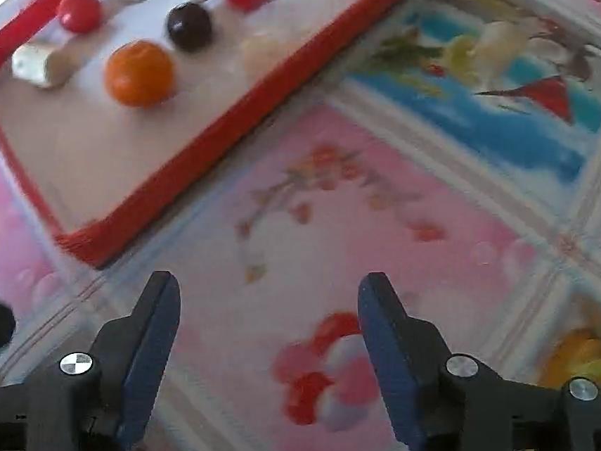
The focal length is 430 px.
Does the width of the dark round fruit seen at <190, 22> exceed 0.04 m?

no

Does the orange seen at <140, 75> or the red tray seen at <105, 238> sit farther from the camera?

I'd go with the orange.

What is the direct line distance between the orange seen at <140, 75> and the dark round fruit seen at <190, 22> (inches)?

1.8 in or so.

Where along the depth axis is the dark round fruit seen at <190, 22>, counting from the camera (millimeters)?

221 mm, roughly.

